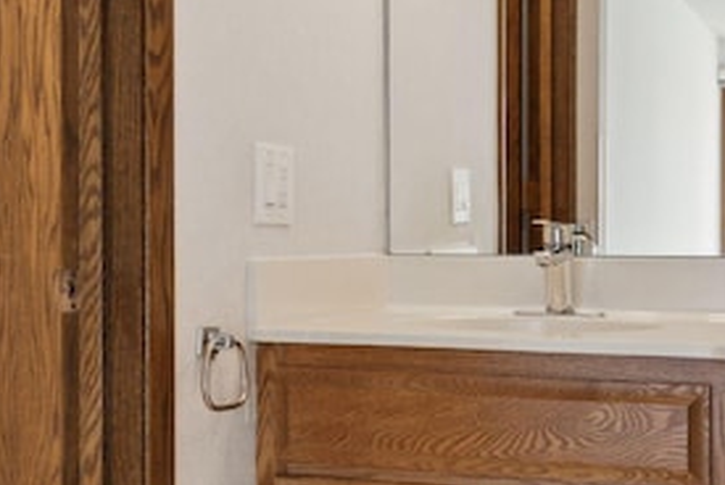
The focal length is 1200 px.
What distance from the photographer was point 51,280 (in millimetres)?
2114

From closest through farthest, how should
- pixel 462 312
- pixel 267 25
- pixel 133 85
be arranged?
pixel 133 85 → pixel 267 25 → pixel 462 312

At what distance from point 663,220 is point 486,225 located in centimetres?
33

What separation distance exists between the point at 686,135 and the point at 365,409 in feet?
2.56

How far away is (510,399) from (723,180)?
65cm

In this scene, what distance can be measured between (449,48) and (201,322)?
855mm

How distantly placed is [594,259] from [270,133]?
2.19ft

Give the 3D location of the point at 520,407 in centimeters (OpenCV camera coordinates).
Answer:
(22, 23, 165)

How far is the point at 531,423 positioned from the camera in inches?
64.7

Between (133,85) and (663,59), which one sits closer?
(133,85)

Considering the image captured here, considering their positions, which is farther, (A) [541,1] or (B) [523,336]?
(A) [541,1]

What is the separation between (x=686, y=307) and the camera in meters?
2.06

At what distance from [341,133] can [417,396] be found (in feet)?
1.83

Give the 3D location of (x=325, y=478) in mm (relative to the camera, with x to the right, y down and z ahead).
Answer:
(-54, 347, 1763)

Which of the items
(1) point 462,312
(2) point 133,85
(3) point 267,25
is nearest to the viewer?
(2) point 133,85

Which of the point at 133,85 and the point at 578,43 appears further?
the point at 578,43

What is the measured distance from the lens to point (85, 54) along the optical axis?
5.12ft

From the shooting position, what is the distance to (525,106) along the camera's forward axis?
7.31 ft

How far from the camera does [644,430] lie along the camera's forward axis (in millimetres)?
1585

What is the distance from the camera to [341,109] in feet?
6.78

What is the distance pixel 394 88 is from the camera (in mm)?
2249

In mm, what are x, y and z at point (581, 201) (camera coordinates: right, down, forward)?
(396, -74, 2165)

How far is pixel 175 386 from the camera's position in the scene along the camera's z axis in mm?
1604
